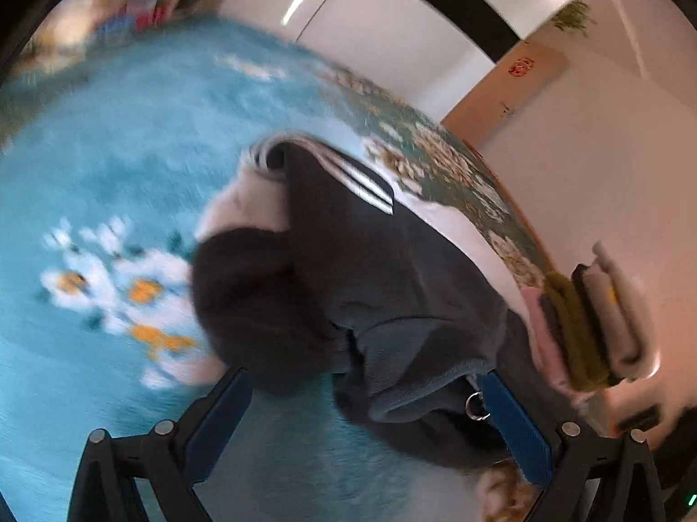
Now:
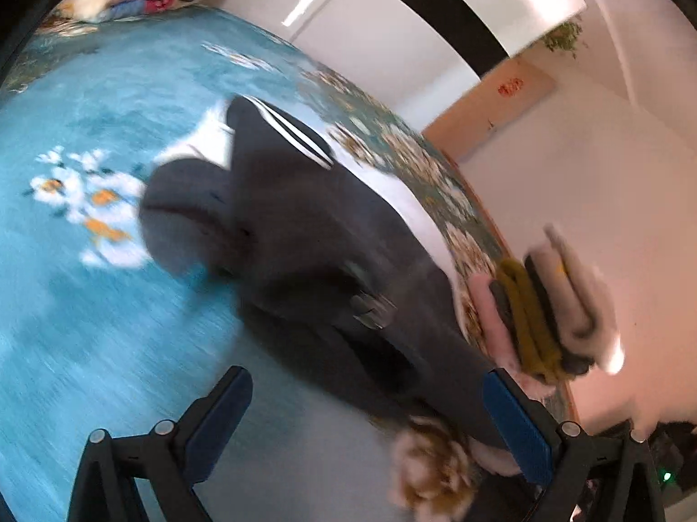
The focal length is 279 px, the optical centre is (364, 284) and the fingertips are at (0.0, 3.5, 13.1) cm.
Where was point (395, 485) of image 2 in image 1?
[479, 519]
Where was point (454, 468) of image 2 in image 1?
[520, 492]
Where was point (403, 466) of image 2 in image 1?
[485, 501]
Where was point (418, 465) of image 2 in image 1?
[495, 497]
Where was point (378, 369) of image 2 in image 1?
[469, 430]
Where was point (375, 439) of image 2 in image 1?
[463, 487]
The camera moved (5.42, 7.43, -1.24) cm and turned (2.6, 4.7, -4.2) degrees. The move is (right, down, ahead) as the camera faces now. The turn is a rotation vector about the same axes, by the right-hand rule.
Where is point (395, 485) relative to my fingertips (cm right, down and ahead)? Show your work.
In image 1: (479, 519)
Lens distortion: too large to triangulate
Estimated depth ≈ 19.4 cm
Right of the camera ≈ 2.7 cm
Down from the camera ≈ 17.4 cm
From the fingertips = (right, down, depth) - fingertips = (2.7, 17.4, 19.4) - (0.0, 3.5, 13.1) = (2.7, 13.9, 6.3) cm
Would closing now pinch that exact spot? no
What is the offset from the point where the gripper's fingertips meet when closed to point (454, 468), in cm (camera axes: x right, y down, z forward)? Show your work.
In image 1: (520, 492)
Lens distortion: too large to triangulate
Estimated depth ≈ 24.2 cm
Right of the camera ≈ 9.8 cm
Down from the camera ≈ 19.9 cm
From the fingertips = (right, down, depth) - fingertips = (9.8, 19.9, 24.2) - (0.0, 3.5, 13.1) = (9.8, 16.4, 11.1) cm
Would closing now pinch that exact spot? no
